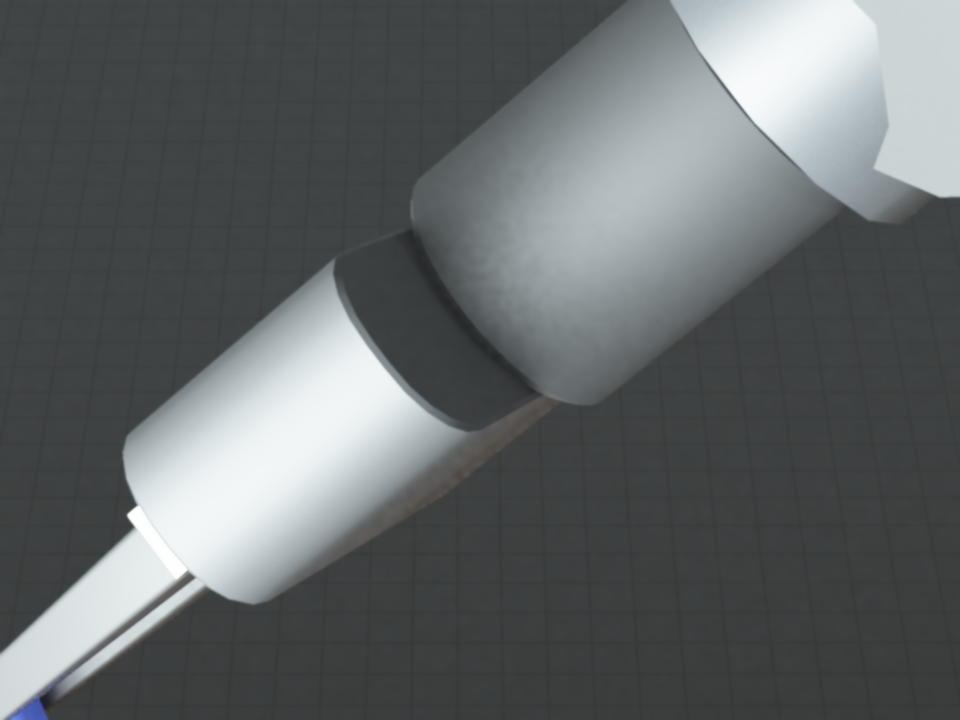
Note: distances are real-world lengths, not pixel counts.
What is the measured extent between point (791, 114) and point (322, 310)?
0.303 feet

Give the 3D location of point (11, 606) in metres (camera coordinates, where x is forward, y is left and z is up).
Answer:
(2.616, 0.388, -0.204)

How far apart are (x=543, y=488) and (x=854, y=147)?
2.171 metres

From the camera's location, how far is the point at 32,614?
2608mm

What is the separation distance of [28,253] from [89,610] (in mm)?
2407

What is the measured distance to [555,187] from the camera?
0.596 meters

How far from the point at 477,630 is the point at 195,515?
6.607 ft

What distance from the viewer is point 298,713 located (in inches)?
99.12

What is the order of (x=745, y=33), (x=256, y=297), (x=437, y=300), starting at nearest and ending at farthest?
(x=745, y=33) → (x=437, y=300) → (x=256, y=297)

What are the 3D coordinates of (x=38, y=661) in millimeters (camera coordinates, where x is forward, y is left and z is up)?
(642, 90, -61)

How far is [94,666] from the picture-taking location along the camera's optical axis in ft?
2.315

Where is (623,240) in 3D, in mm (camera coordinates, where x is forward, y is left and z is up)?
(594, -27, 22)

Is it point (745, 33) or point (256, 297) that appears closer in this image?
point (745, 33)

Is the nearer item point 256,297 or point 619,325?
point 619,325

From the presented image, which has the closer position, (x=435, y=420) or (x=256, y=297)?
(x=435, y=420)

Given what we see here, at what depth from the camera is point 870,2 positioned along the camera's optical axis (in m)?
0.558

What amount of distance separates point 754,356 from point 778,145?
7.619 ft

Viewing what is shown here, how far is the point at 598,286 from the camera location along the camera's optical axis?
59.8 centimetres

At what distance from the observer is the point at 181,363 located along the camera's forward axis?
2.875m

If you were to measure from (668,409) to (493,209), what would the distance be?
2.230m

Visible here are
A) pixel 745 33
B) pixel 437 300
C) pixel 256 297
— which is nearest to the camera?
pixel 745 33

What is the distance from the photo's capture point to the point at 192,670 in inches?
100.64

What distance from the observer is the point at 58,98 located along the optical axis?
322.1 cm
